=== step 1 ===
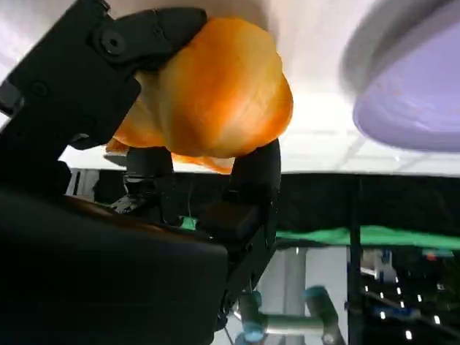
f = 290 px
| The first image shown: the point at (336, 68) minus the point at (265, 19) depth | 3.4 centimetres |
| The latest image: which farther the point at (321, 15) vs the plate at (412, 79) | the plate at (412, 79) |
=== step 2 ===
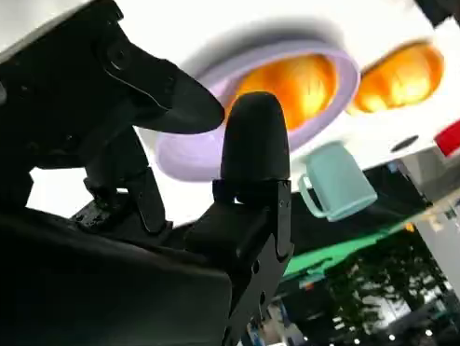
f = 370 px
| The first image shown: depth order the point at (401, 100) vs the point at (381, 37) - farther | the point at (401, 100) |
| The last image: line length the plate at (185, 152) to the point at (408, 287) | 416.8 centimetres |
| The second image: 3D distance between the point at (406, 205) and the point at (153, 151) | 100.9 centimetres |
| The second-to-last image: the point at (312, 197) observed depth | 75.0 centimetres |
